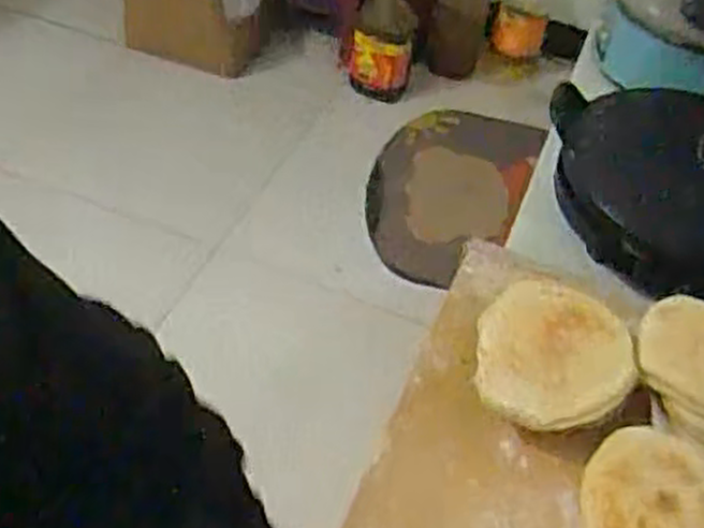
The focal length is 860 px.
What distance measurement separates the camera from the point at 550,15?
7.798 feet

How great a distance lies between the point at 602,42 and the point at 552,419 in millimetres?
634

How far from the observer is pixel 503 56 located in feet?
8.04

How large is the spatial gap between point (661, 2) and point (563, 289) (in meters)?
0.49

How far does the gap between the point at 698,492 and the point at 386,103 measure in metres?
1.93

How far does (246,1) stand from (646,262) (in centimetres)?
169.0

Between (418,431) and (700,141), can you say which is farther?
(700,141)

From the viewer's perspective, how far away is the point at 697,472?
63.6cm

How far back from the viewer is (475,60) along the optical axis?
2.48 meters

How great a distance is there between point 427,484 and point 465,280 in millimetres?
218

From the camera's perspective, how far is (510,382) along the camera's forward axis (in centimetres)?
68.1

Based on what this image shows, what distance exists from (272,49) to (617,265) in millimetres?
1786

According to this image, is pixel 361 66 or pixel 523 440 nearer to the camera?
pixel 523 440

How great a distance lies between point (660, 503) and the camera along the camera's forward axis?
2.082ft

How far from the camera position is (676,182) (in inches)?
34.44

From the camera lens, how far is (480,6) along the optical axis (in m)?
2.37

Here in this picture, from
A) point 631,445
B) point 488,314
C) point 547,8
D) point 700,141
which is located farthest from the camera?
point 547,8

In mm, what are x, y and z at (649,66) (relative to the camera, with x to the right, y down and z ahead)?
(391, -259, 1105)

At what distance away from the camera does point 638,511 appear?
2.089 feet

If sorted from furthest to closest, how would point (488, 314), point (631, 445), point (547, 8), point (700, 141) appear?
point (547, 8), point (700, 141), point (488, 314), point (631, 445)

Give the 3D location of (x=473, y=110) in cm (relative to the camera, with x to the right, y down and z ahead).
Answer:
(35.5, -44.8, 247.7)

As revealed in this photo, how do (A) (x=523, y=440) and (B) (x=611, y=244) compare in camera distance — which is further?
(B) (x=611, y=244)

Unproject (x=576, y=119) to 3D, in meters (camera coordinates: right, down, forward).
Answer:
(0.239, -0.154, 0.903)
